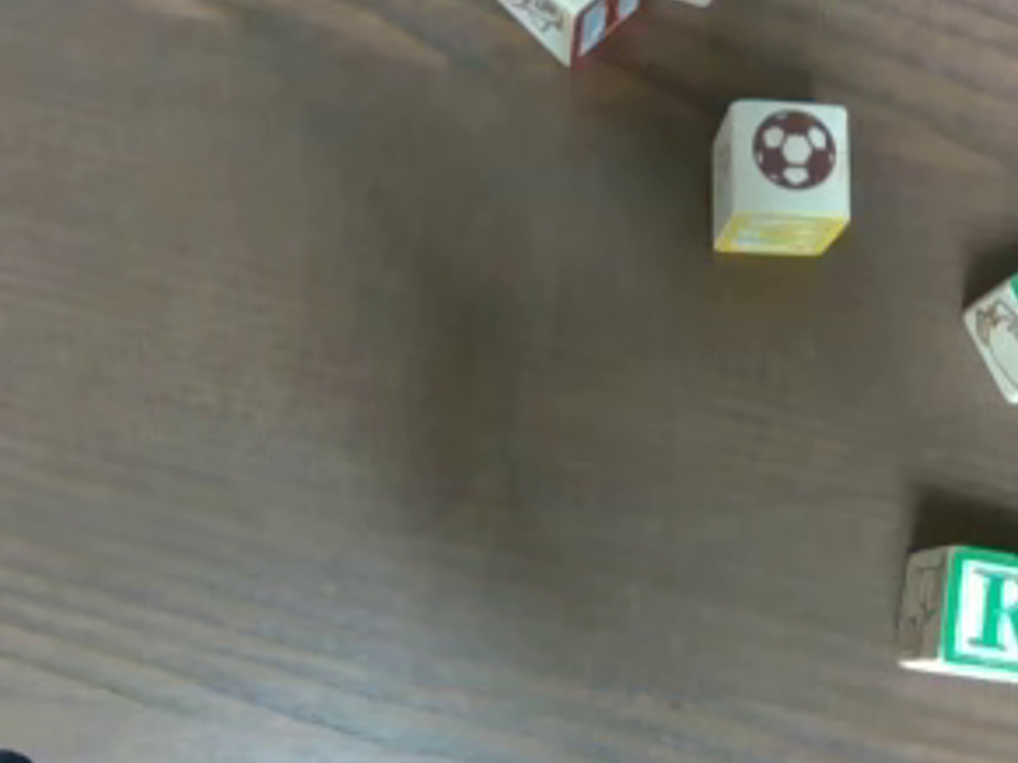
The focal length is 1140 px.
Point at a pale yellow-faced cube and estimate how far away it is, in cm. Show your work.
Location: (781, 141)
Opposite edges: (781, 103), (781, 253)
Apparent size = 253 - 103 = 150 px
Actual size ≈ 3.8 cm
Distance from the camera = focal length * actual size / apparent size = 1140 * 3.8 / 150 = 28.9 cm
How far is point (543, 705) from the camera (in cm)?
28.3
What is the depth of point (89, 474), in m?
0.284
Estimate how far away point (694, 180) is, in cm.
31.2
